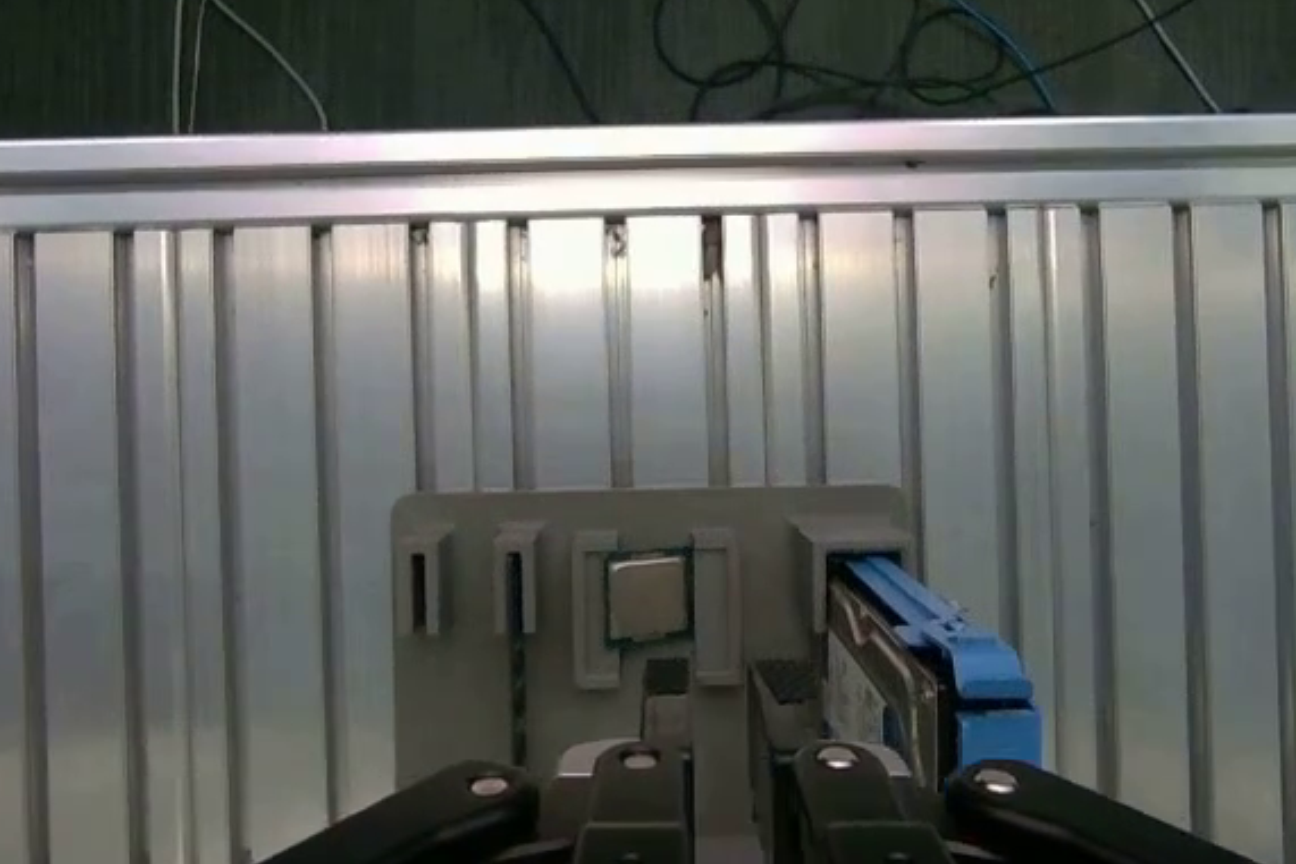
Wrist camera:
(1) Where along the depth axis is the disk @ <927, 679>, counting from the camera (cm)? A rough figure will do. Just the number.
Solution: 22
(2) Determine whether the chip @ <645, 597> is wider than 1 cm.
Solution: yep
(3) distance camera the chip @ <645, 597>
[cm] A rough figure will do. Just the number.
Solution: 35
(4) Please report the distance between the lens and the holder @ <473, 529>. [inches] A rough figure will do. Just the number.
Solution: 14
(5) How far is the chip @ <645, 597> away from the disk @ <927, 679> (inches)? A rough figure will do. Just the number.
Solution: 6
